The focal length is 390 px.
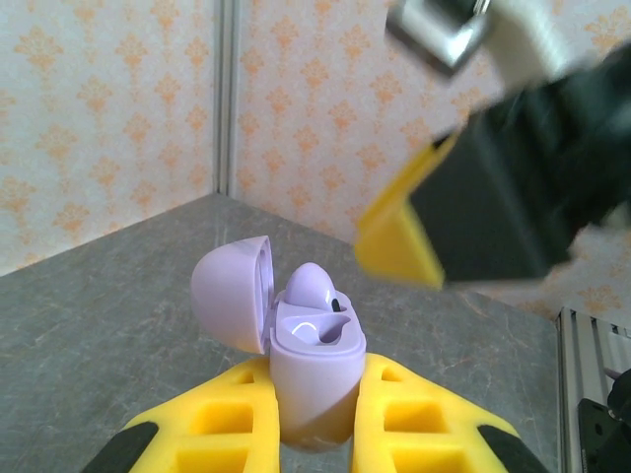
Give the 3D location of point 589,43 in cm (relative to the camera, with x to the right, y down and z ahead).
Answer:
(37.4, -26.0, 51.7)

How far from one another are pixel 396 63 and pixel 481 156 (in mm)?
583

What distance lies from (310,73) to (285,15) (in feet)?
0.365

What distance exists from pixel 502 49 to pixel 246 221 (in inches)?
25.60

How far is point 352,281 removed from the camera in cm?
63.8

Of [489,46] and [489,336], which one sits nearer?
[489,46]

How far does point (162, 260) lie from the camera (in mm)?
615

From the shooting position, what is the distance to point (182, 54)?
2.335ft

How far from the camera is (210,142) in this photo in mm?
851

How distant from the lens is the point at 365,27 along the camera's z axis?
64.5 centimetres

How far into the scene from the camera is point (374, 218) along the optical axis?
21.8 centimetres

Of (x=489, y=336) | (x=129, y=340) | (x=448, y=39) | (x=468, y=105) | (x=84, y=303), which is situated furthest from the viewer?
(x=468, y=105)

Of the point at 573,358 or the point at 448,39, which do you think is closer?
the point at 448,39

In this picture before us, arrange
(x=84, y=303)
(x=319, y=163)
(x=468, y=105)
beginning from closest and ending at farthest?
(x=84, y=303)
(x=468, y=105)
(x=319, y=163)

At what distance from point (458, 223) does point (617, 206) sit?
54mm

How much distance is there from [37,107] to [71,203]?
0.496ft

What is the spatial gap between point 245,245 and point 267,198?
2.628 ft

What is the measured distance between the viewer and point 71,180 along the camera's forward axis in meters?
0.606

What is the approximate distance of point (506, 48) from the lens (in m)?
0.157

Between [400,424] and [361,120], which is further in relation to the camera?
[361,120]

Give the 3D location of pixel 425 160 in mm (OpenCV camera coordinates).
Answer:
(62, -42, 208)

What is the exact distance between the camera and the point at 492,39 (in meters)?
0.158

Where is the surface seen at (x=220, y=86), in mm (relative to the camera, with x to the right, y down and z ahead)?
(-187, -313, 800)
